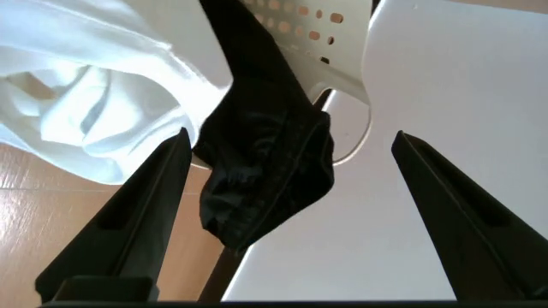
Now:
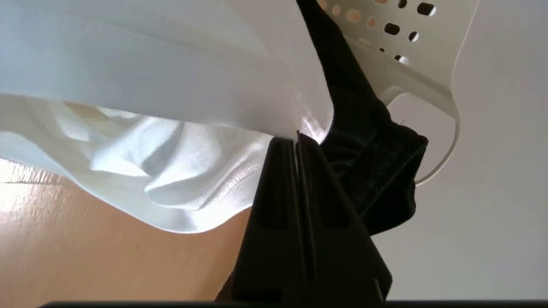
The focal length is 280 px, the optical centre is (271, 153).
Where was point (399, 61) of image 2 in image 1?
[322, 61]
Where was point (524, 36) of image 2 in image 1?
[439, 42]
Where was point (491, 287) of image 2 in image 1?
[436, 261]
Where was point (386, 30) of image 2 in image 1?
[310, 37]
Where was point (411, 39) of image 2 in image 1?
[329, 43]
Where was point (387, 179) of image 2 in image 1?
[300, 148]
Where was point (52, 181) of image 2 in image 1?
[15, 189]
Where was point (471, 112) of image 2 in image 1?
[407, 109]
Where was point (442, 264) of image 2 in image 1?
[395, 247]
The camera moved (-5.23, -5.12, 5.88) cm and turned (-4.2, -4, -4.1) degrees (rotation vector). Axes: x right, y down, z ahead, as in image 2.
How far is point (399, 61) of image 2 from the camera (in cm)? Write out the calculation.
Same point in image 1: (322, 61)
Lens distortion: small
Without the rotation = (322, 61) rotated by (4.2, 4, 4.1) degrees = (352, 41)
Disparity in x = 352 - 399 = -47 px
Pixels from centre = 352 - 271 = 81 px
Depth = (focal length · move right - pixels from centre · move ahead) / disparity = (280 · (-5.23) - 81 · 5.88) / (-47) = (-1464.4 - 476.28) / (-47) = -1940.68 / (-47) = 41.3 cm
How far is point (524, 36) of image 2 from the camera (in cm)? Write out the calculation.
Same point in image 1: (439, 42)
Lens distortion: small
Without the rotation = (439, 42) rotated by (4.2, 4, 4.1) degrees = (482, 26)
Disparity in x = 482 - 524 = -42 px
Pixels from centre = 482 - 271 = 211 px
Depth = (focal length · move right - pixels from centre · move ahead) / disparity = (280 · (-5.23) - 211 · 5.88) / (-42) = (-1464.4 - 1240.68) / (-42) = -2705.08 / (-42) = 64.4 cm
